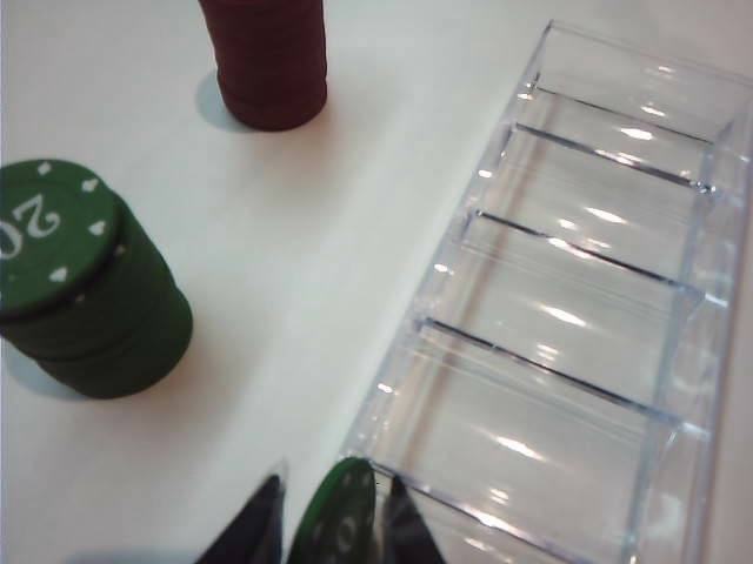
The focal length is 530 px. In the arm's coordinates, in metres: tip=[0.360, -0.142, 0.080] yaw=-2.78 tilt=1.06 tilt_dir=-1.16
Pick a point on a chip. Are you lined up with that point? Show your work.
Chip: pixel (338, 517)
Spot straight below the gripper: (341, 506)
Error right in the image ≈ -0.001 m
Error up in the image ≈ -0.002 m
Image right, in the arm's axes = (cos(yaw), sin(yaw)) = (cos(-2.78), sin(-2.78)) = (-0.935, -0.354)
Image up, in the arm's axes = (-sin(yaw), cos(yaw)) = (0.354, -0.935)
Move = error right × image right + error up × image up = -0.001 × (-0.935, -0.354) + (-0.002) × (0.354, -0.935) = (0.000, 0.002) m
Target = tip + move = (0.360, -0.142) + (0.000, 0.002) = (0.360, -0.140) m
Distance to move = √(0.000² + 0.002²) = 0.002 m
Lined up (within 0.02 m)? 0.002 < 0.02, so yes
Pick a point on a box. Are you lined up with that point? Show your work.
Box: pixel (588, 354)
Spot straight below the gripper: (341, 506)
Error right in the image ≈ 0.065 m
Error up in the image ≈ 0.049 m
Image right, in the arm's axes = (cos(yaw), sin(yaw)) = (cos(-2.78), sin(-2.78)) = (-0.935, -0.354)
Image up, in the arm's axes = (-sin(yaw), cos(yaw)) = (0.354, -0.935)
Move = error right × image right + error up × image up = 0.065 × (-0.935, -0.354) + 0.049 × (0.354, -0.935) = (-0.043, -0.069) m
Target = tip + move = (0.360, -0.142) + (-0.043, -0.069) = (0.317, -0.211) m
Distance to move = √((-0.043)² + (-0.069)²) = 0.081 m
Lined up (within 0.02 m)? 0.081 ≥ 0.02, so no
